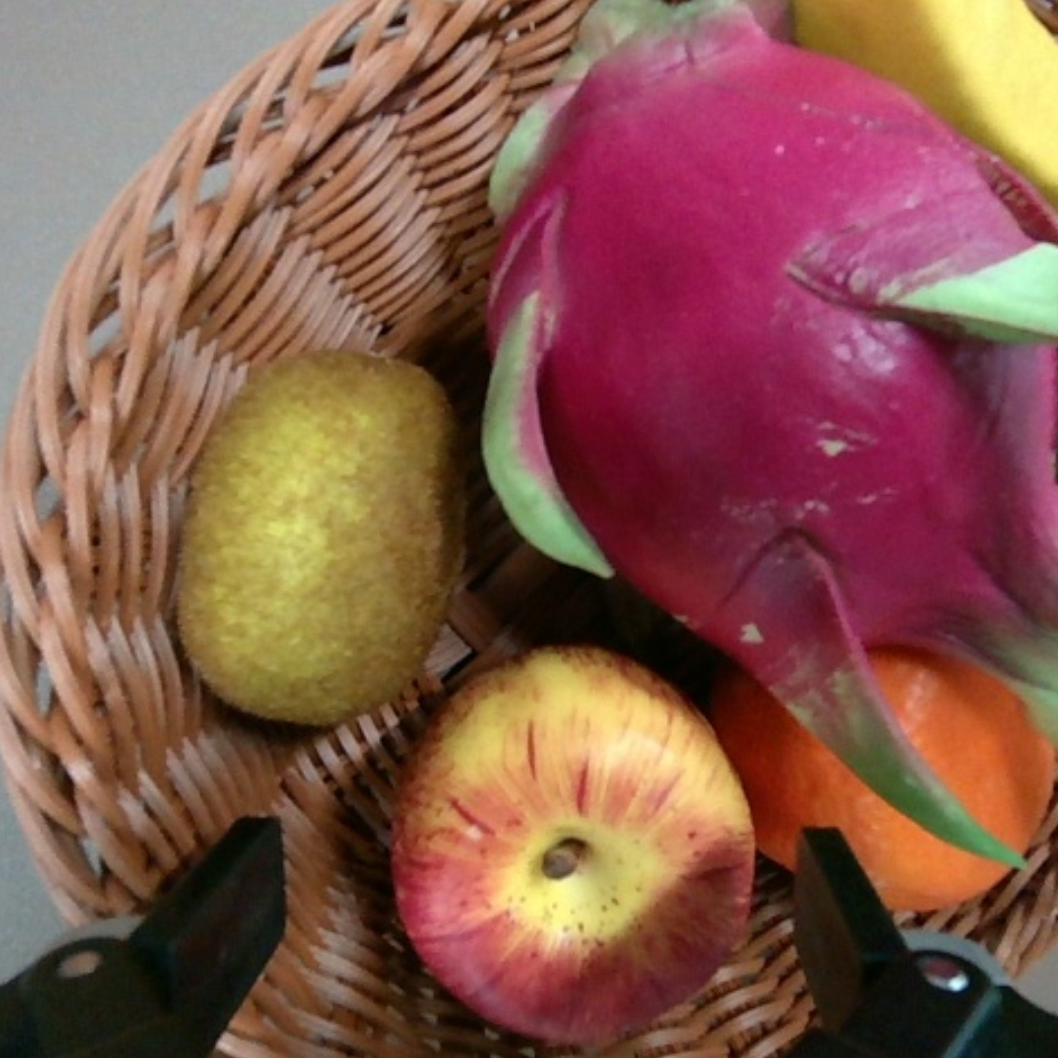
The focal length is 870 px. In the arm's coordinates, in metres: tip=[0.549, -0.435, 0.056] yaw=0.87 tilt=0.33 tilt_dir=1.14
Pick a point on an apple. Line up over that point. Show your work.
Apple: at (571, 843)
Where the gripper would land: (540, 875)
Error right in the image ≈ 0.004 m
Error up in the image ≈ 0.007 m
Image right, in the arm's axes = (cos(yaw), sin(yaw)) = (cos(0.87), sin(0.87)) = (0.645, 0.764)
Image up, in the arm's axes = (-sin(yaw), cos(yaw)) = (-0.764, 0.645)
Move = error right · image right + error up · image up = 0.004 · (0.645, 0.764) + 0.007 · (-0.764, 0.645) = (-0.003, 0.008) m
New position = tip + move = (0.549, -0.435) + (-0.003, 0.008) = (0.546, -0.427) m
Distance to move = √((-0.003)² + 0.008²) = 0.009 m
Lined up before moving (within 0.02 m)? 0.009 < 0.02, so yes
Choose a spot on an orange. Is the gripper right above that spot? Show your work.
Orange: at (964, 744)
Where the gripper would land: (540, 875)
Error right in the image ≈ 0.081 m
Error up in the image ≈ 0.022 m
Image right, in the arm's axes = (cos(yaw), sin(yaw)) = (cos(0.87), sin(0.87)) = (0.645, 0.764)
Image up, in the arm's axes = (-sin(yaw), cos(yaw)) = (-0.764, 0.645)
Move = error right · image right + error up · image up = 0.081 · (0.645, 0.764) + 0.022 · (-0.764, 0.645) = (0.035, 0.076) m
New position = tip + move = (0.549, -0.435) + (0.035, 0.076) = (0.584, -0.359) m
Distance to move = √(0.035² + 0.076²) = 0.084 m
Lined up (within 0.02 m)? 0.084 ≥ 0.02, so no
